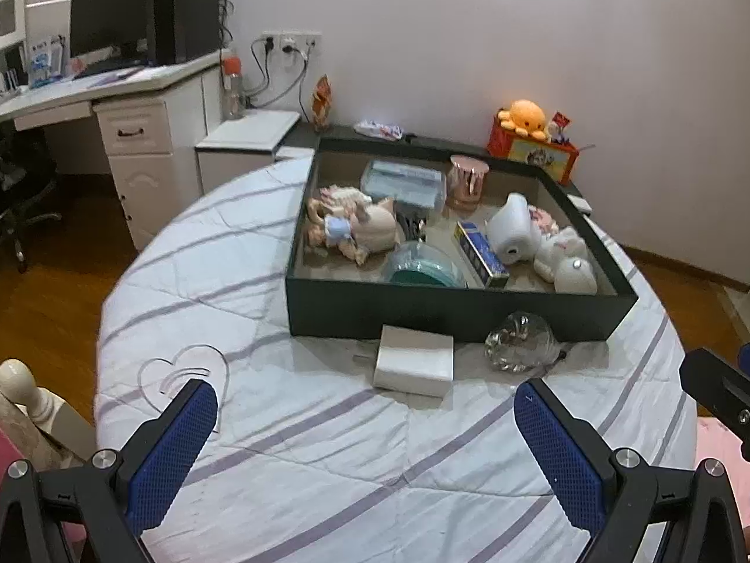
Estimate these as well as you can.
In 'the rose-coloured metallic cup is ___ the camera than the white rectangular charger block at x=415, y=368', which phrase, farther from or closer to, would make the sentence wrong? Answer: Closer to.
With a depth crop keeping only points closer than some threshold, which of the rose-coloured metallic cup or the white rectangular charger block at x=415, y=368 could be kept while the other is removed? Answer: The white rectangular charger block.
